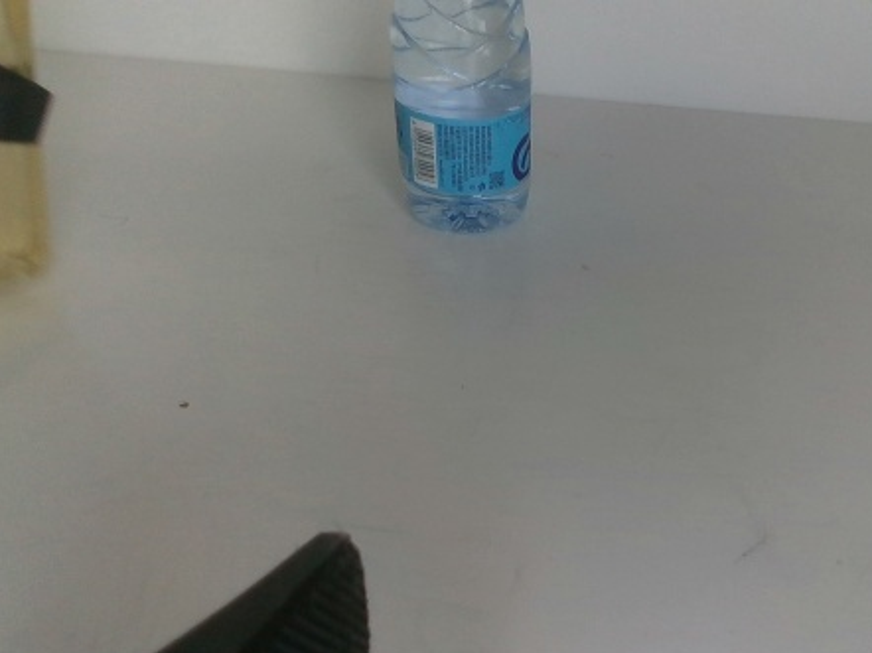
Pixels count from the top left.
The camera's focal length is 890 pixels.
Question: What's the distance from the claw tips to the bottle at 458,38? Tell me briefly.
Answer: Measured from the fingertips, the bottle at 458,38 is 34.2cm away.

